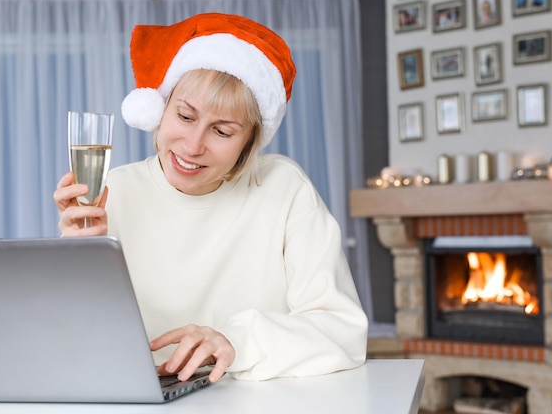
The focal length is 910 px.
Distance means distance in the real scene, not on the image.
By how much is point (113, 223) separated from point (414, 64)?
3.45 meters

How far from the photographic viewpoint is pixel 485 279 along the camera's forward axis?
15.3 ft

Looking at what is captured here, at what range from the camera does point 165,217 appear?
5.44 ft

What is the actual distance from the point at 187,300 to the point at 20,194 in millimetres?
3718

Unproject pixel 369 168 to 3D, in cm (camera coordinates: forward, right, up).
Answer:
(527, 54, 22)

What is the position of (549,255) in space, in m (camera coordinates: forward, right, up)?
(4.32, 1.30, -0.23)

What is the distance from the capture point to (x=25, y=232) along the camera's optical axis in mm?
5134

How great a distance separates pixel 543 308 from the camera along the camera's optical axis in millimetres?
4366

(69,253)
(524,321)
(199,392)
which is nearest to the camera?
(69,253)

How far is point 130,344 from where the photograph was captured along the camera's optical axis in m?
1.05

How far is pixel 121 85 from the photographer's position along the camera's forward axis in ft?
17.0

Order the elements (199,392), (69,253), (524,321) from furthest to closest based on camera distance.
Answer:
(524,321)
(199,392)
(69,253)

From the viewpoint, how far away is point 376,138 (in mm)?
5255

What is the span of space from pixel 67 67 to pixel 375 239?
6.63ft

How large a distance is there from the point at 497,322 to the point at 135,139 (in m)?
2.21

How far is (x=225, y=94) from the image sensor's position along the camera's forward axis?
1.56m

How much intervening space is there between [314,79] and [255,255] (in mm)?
3676

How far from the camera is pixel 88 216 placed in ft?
4.21

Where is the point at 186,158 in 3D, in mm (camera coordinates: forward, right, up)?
(1541, -152, 82)

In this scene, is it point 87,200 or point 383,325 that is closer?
point 87,200

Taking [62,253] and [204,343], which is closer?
[62,253]

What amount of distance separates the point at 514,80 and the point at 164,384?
3.70 m

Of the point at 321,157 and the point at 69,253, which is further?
the point at 321,157
